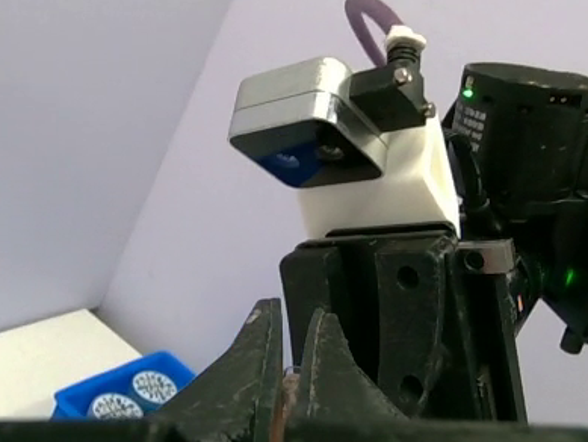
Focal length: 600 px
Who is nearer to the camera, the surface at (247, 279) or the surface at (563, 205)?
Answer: the surface at (563, 205)
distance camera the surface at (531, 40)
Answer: 69.4 centimeters
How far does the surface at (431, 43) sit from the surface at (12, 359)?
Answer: 66.8 centimeters
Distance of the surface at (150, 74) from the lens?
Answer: 81.2 centimeters
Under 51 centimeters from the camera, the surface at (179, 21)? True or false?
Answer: false
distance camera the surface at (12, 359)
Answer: 77.1 centimeters
